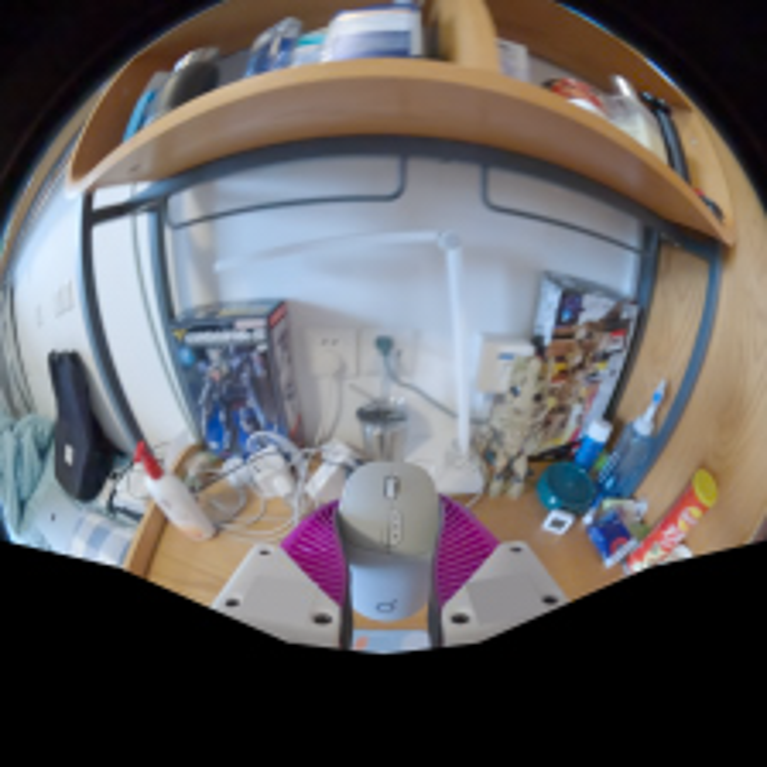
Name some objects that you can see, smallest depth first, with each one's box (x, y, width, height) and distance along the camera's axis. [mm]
1. white bottle with red cap: [134, 442, 82, 99]; 313 mm
2. blue plastic bottle: [582, 380, 82, 144]; 396 mm
3. blue model kit box: [171, 301, 130, 158]; 425 mm
4. beige robot figure: [486, 356, 62, 140]; 425 mm
5. blue plastic bottle: [575, 418, 38, 55]; 454 mm
6. teal round container: [538, 462, 58, 52]; 460 mm
7. white charging cable: [216, 431, 99, 110]; 474 mm
8. white charging cable: [315, 349, 27, 100]; 505 mm
9. white desk lamp: [216, 229, 267, 264]; 508 mm

